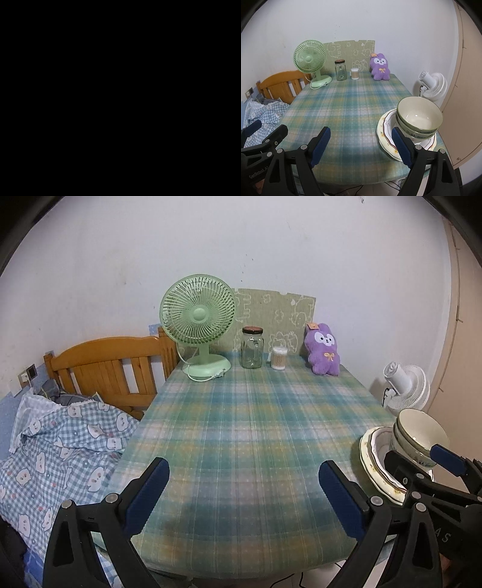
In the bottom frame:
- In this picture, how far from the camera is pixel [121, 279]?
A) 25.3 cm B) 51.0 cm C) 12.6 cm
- B
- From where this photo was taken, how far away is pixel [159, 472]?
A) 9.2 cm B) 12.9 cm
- A
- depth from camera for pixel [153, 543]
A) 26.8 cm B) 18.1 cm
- B
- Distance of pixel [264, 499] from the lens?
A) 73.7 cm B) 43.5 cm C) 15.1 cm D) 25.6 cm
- D
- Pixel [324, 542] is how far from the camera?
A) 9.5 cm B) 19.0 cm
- B
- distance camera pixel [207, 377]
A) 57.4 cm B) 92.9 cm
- A
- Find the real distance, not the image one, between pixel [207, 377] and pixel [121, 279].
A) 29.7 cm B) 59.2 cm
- B
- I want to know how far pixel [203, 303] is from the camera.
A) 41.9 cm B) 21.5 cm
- A
